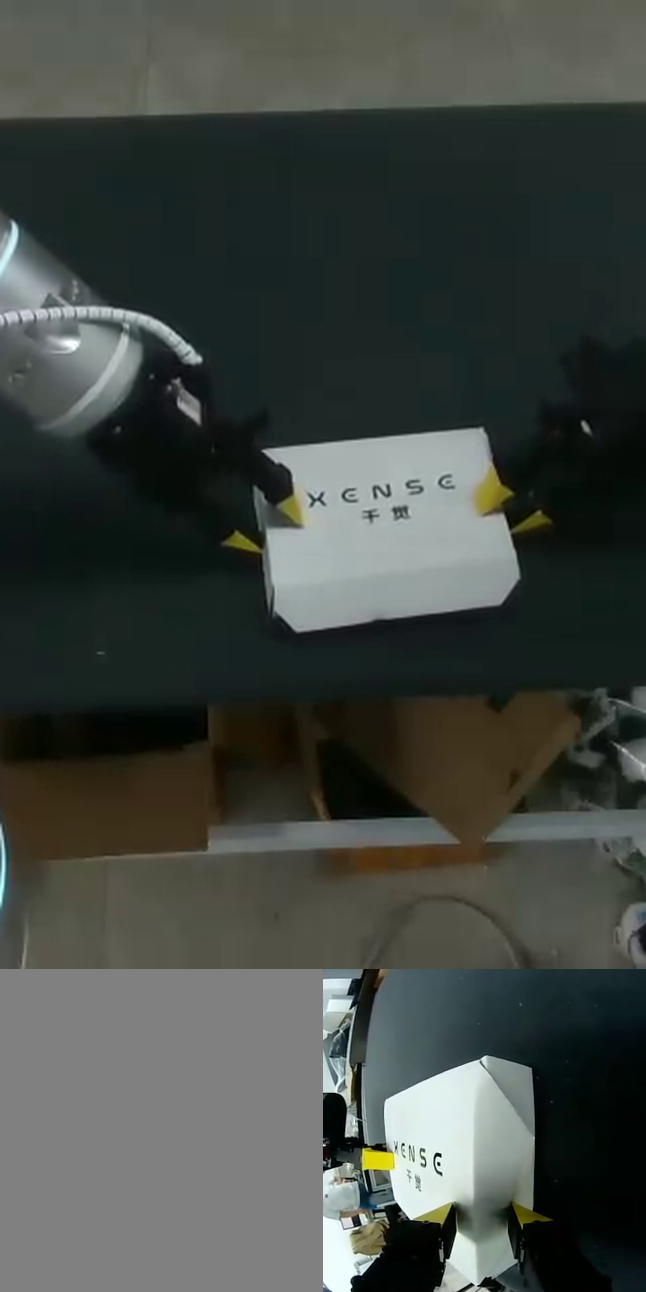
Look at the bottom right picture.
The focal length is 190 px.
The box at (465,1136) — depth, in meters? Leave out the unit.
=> 0.100
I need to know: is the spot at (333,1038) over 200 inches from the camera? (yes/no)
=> No
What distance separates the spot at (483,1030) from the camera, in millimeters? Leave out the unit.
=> 142
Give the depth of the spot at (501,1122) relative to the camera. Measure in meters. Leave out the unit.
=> 0.102
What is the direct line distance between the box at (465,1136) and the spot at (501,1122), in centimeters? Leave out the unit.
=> 2.1
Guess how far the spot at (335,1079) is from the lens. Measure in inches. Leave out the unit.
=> 85.8
